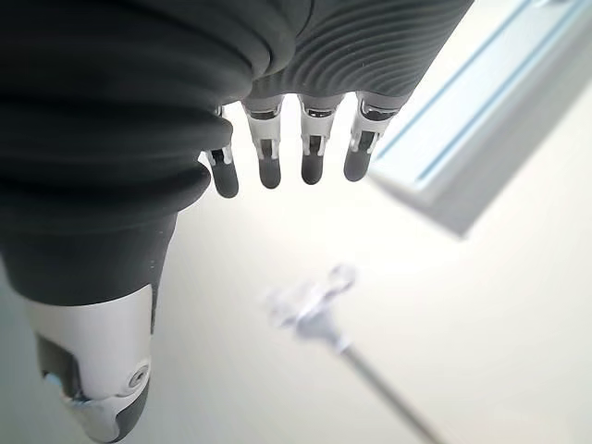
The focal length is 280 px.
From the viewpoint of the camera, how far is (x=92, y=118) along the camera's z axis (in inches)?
1.60

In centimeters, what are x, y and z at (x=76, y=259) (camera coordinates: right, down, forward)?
(-3.7, 0.6, 4.9)

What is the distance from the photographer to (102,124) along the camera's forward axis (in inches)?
1.63

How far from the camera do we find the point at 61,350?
0.185ft

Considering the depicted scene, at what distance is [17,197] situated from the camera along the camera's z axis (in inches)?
1.69

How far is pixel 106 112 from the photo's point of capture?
4.1cm

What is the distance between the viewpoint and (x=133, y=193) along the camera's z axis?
0.161 feet

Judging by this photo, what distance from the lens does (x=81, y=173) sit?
4.4cm

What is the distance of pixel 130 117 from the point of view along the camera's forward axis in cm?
4.3

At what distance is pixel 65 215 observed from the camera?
45 mm
